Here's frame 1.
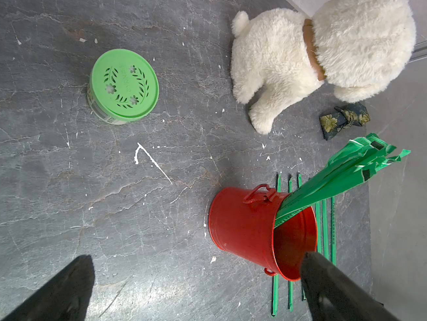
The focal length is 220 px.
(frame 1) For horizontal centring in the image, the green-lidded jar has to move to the right.
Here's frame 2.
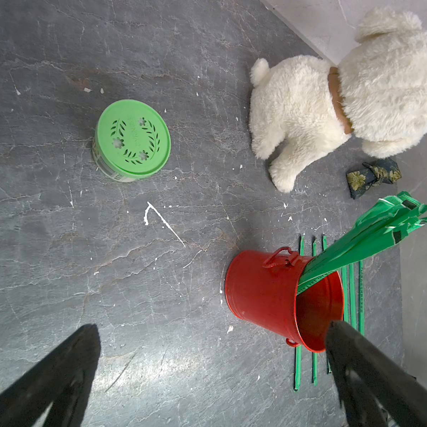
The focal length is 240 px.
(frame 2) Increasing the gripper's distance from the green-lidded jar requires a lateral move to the right.
